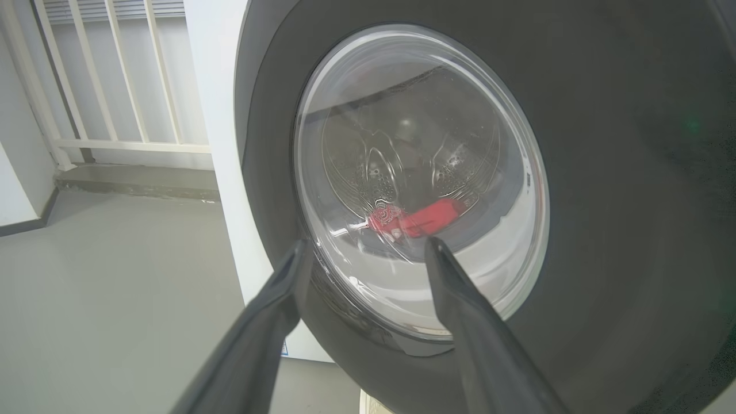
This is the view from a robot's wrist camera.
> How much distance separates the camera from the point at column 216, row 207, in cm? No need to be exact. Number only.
128
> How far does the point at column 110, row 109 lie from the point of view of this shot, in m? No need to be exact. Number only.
1.19
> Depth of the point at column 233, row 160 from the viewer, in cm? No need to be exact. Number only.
42
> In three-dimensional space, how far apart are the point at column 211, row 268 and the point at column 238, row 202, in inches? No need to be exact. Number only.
24
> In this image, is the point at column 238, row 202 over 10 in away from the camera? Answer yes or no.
Yes
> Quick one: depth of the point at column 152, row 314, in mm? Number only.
756
